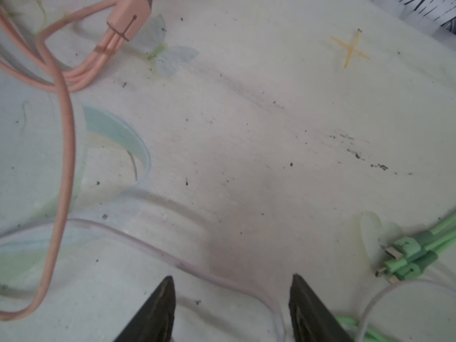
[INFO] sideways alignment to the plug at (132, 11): left by 0.054 metres
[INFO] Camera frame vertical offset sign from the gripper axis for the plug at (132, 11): up
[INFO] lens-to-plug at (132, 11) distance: 0.113 metres
